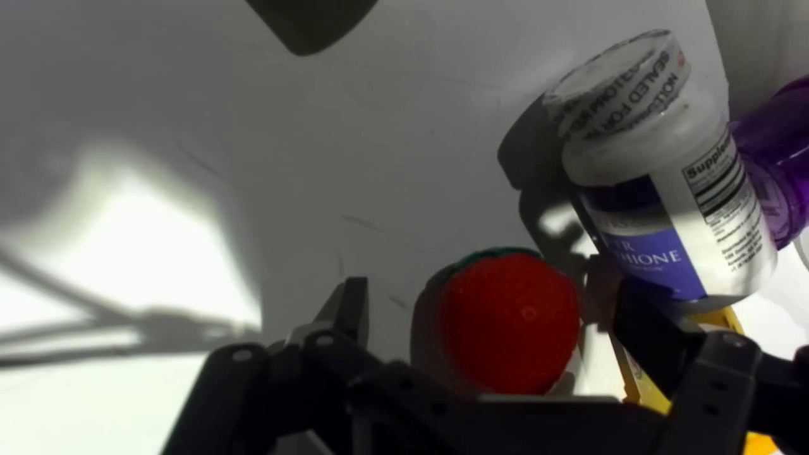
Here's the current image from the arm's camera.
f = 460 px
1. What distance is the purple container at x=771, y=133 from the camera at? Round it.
15 centimeters.
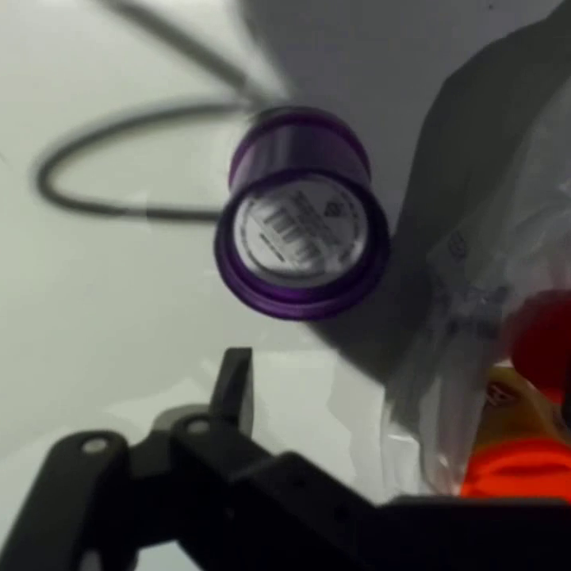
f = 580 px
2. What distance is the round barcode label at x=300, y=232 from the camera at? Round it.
15 centimeters.
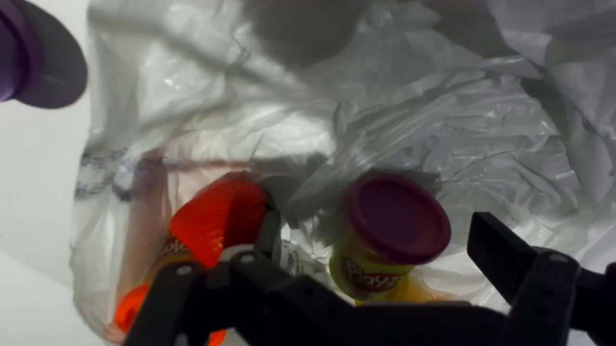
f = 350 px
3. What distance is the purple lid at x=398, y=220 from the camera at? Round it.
17 centimeters.
